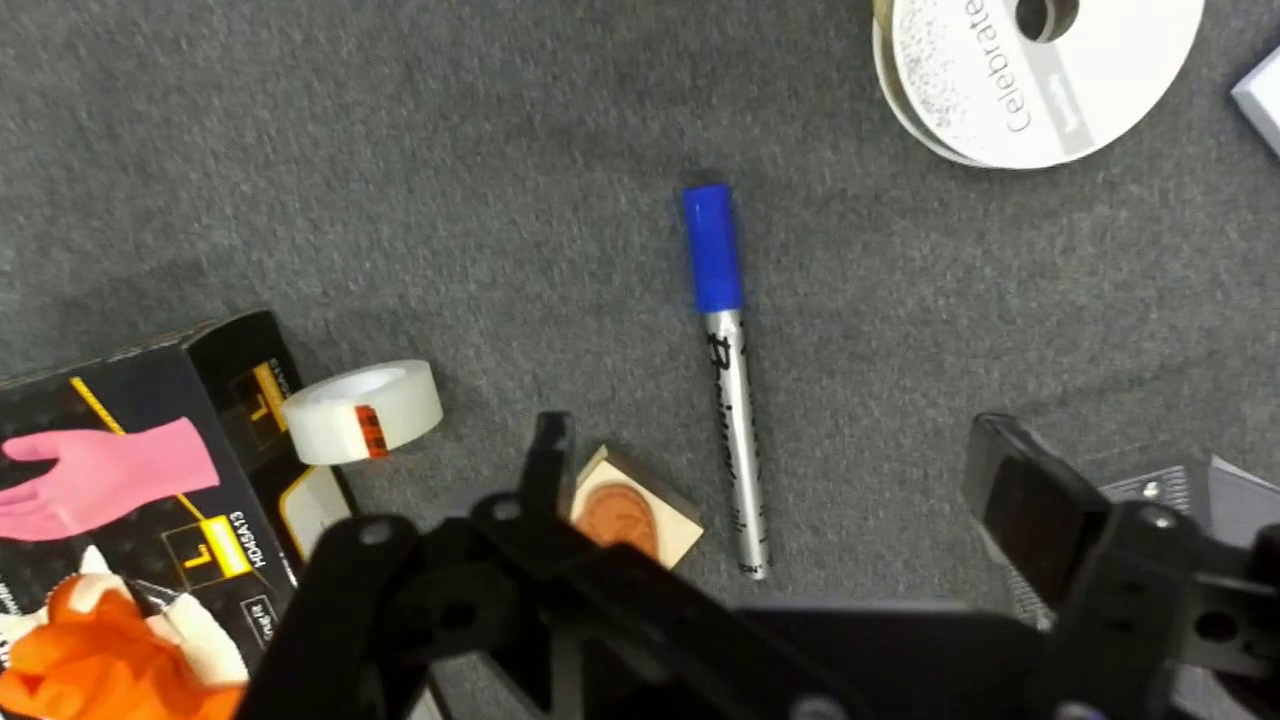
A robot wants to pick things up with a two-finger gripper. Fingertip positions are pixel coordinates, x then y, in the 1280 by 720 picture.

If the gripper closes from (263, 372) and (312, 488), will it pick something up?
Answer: No

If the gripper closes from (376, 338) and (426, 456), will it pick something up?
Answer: Yes

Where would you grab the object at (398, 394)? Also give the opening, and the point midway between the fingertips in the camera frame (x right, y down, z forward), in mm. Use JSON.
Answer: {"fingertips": [[336, 325], [408, 477]], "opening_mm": 64, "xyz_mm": [-101, 15, 276]}

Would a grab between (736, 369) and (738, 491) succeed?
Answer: No

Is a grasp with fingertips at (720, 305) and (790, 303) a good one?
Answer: No

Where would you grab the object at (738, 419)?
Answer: [[688, 397], [775, 383]]

